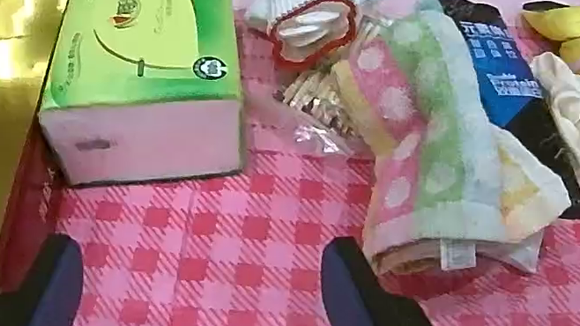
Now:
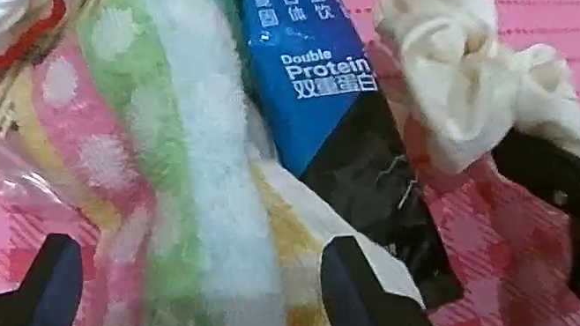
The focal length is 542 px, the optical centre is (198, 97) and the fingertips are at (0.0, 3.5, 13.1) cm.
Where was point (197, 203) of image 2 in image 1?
[458, 112]
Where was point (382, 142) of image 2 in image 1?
[547, 138]
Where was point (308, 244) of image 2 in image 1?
[508, 162]
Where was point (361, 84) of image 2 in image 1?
[533, 93]
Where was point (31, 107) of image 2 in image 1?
[348, 74]
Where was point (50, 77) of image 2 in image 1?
[363, 56]
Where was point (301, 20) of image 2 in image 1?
[498, 57]
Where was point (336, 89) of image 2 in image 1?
[519, 93]
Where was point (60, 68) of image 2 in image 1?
[370, 51]
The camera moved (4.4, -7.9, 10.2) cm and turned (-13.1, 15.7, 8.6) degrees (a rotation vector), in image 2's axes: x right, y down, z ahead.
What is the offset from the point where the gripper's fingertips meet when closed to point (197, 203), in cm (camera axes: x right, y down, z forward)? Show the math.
In image 1: (458, 112)
Lens distortion: noticeable, but triangulation still works here
Without the rotation = (458, 112) rotated by (13.1, -15.7, -8.6) degrees = (287, -36)
Shift in y = -36 - 203 = -239 px
Pixels from centre = -36 - 97 = -133 px
Depth = (focal length · move down - pixels from centre · move ahead) / shift = (542 · (-7.9) - (-133) · 10.2) / (-239) = (-4281.8 - (-1356.6)) / (-239) = -2925.2 / (-239) = 12.2 cm
Right of the camera = (x - centre x) · depth / focal length = (197 - 198) · 12.2 / 542 = 0.0 cm
Down from the camera = (y - centre y) · depth / focal length = (203 - 97) · 12.2 / 542 = 2.4 cm
From the fingertips = (right, down, depth) - fingertips = (0.0, 2.4, 12.2) - (0.0, 3.5, 13.1) = (0.0, -1.1, -0.9) cm
Would closing now pinch that exact spot? maybe
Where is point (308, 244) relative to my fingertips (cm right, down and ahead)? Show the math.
In image 1: (508, 162)
Lens distortion: noticeable, but triangulation still works here
Without the rotation = (508, 162) rotated by (13.1, -15.7, -8.6) degrees = (332, 5)
Shift in y = 5 - 244 = -239 px
Pixels from centre = 5 - 97 = -92 px
Depth = (focal length · move down - pixels from centre · move ahead) / shift = (542 · (-7.9) - (-92) · 10.2) / (-239) = (-4281.8 - (-938.4)) / (-239) = -3343.4 / (-239) = 14.0 cm
Right of the camera ≈ 2.9 cm
Down from the camera ≈ 4.0 cm
From the fingertips = (right, down, depth) - fingertips = (2.9, 4.0, 14.0) - (0.0, 3.5, 13.1) = (2.9, 0.5, 0.9) cm
Would closing now pinch that exact spot? maybe
